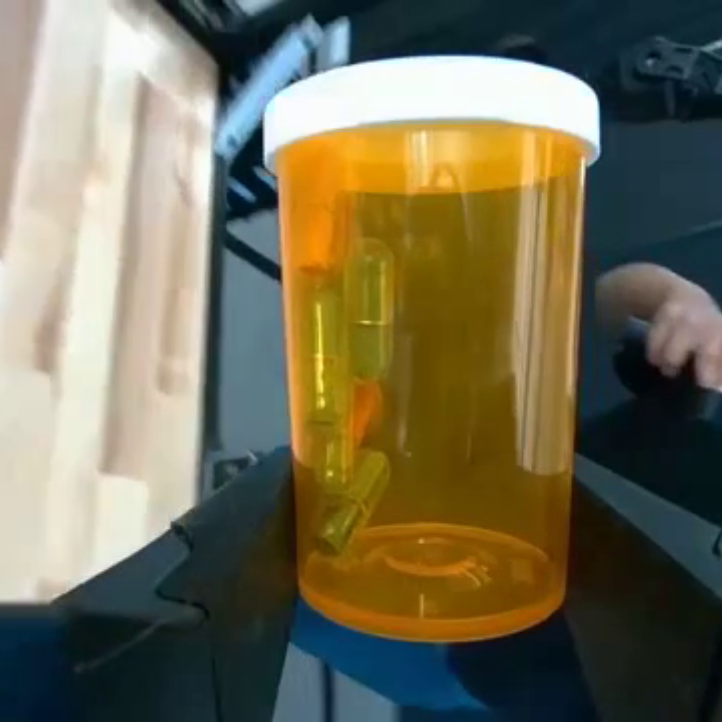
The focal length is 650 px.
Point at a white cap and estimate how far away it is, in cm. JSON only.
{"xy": [432, 97], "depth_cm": 7.7}
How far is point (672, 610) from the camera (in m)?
0.067
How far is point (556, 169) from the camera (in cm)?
8.4
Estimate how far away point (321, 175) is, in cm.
8.4
